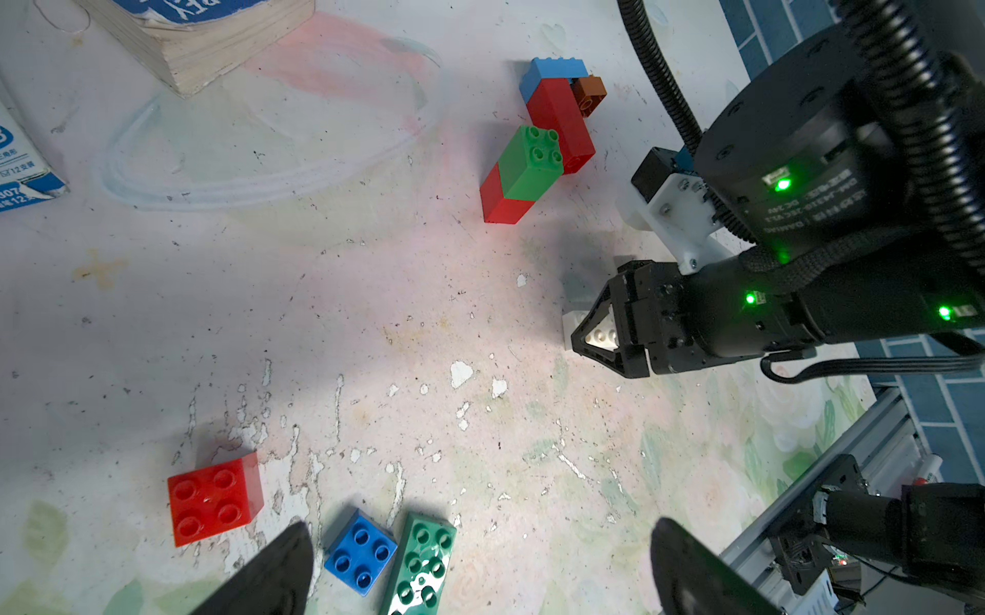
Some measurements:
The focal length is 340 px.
Which way and how far, on each of its three axes, should the hand travel to reach the part-built letter near (x=537, y=143)? Tell me briefly. 4.1 cm right, 8.8 cm up and 21.9 cm forward to reach the part-built letter near (x=537, y=143).
